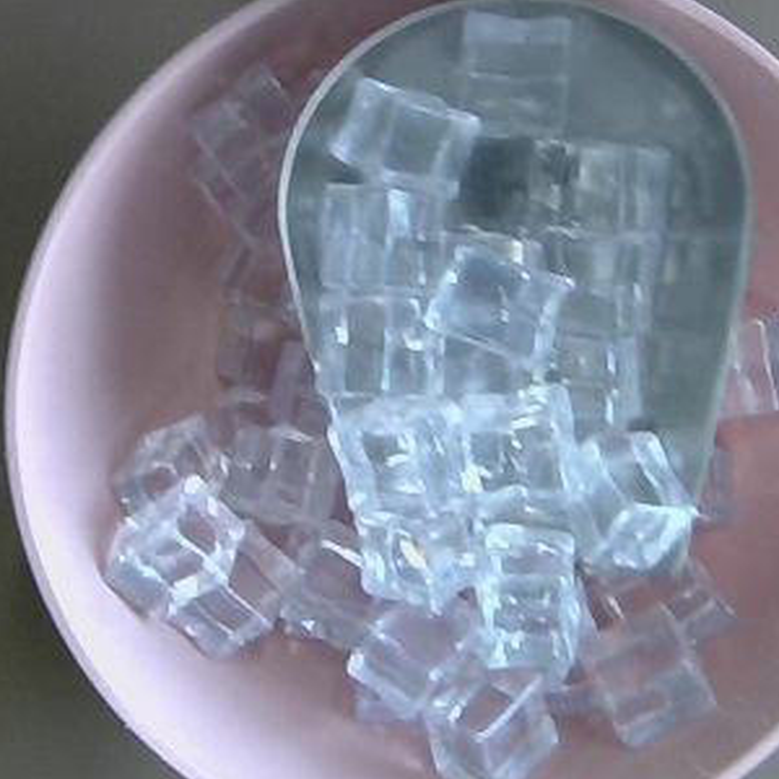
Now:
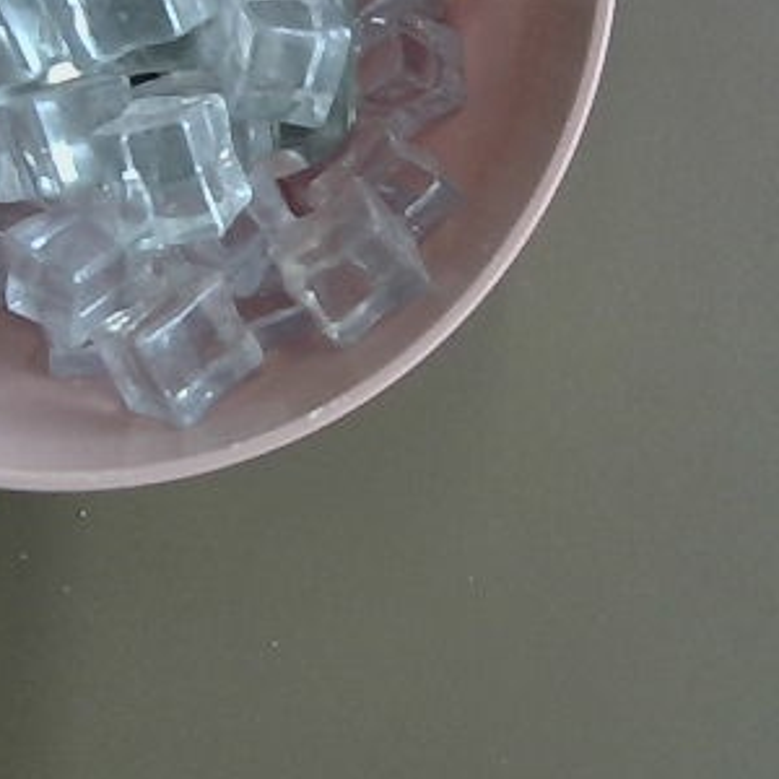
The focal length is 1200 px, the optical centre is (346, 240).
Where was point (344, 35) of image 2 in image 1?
[690, 512]
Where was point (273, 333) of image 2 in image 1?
[569, 724]
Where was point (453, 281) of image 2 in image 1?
[746, 721]
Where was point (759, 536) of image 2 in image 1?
out of view
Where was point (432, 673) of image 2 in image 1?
out of view
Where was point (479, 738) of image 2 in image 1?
out of view
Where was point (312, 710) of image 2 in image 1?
out of view
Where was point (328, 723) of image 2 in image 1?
out of view
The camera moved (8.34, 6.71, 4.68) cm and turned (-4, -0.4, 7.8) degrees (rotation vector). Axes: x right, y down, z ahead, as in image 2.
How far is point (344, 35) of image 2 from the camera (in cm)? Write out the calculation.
Same point in image 1: (690, 512)
Lens distortion: small
With the camera's turn undone = (690, 512) rotated by (4, 0.4, -7.8) degrees = (723, 377)
Disparity in x = 723 − 344 = 379 px
Pixels from centre = 723 − 346 = 377 px
Depth = (focal length × move right − pixels from centre × move ahead) ÷ disparity = (1200 × 8.34 − 377 × 4.68) ÷ 379 = (10008 − 1764.36) ÷ 379 = 8243.64 ÷ 379 = 21.8 cm
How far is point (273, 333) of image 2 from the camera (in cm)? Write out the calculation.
Same point in image 1: (569, 724)
Lens distortion: small
With the camera's turn undone = (569, 724) rotated by (4, 0.4, -7.8) degrees = (629, 596)
Disparity in x = 629 − 273 = 356 px
Pixels from centre = 629 − 346 = 283 px
Depth = (focal length × move right − pixels from centre × move ahead) ÷ disparity = (1200 × 8.34 − 283 × 4.68) ÷ 356 = (10008 − 1324.44) ÷ 356 = 8683.56 ÷ 356 = 24.4 cm
